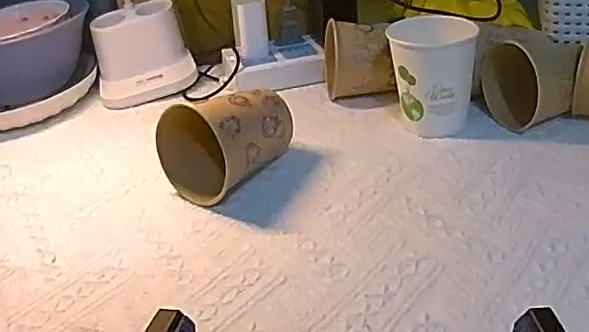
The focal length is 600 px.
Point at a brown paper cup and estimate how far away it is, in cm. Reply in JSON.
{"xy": [219, 140], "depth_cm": 37.1}
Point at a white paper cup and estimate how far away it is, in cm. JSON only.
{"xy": [434, 48], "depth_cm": 42.4}
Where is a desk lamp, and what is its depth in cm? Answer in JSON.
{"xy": [138, 40], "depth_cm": 56.5}
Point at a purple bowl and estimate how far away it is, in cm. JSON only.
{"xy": [20, 70], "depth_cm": 49.7}
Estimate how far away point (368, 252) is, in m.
0.35
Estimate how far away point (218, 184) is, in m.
0.41
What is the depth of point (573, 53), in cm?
45.5
